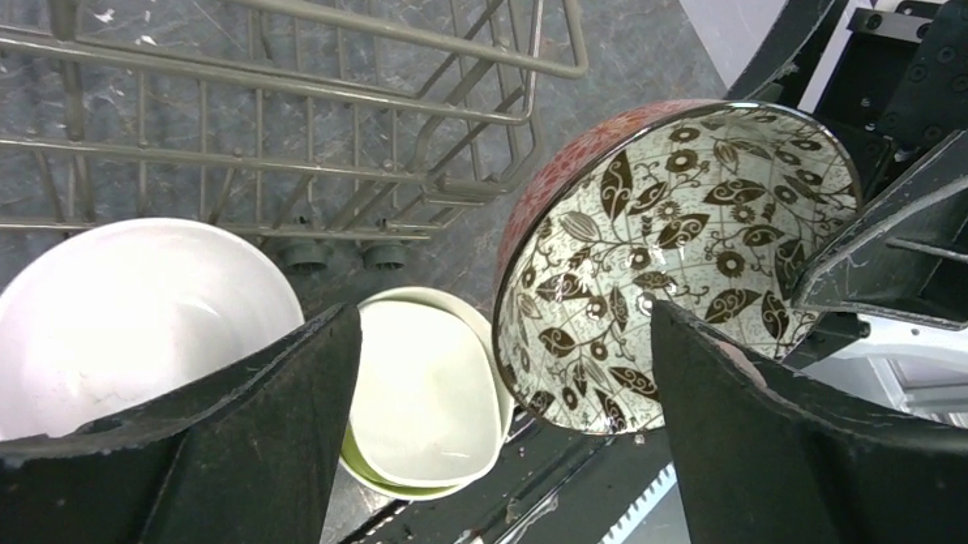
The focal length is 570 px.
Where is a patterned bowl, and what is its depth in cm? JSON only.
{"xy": [680, 209], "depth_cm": 20.2}
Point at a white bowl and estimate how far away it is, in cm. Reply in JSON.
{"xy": [154, 298], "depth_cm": 25.0}
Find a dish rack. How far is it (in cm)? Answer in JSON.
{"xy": [308, 115], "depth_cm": 38.1}
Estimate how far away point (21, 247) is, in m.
0.292
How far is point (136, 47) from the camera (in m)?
0.348
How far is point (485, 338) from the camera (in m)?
0.352
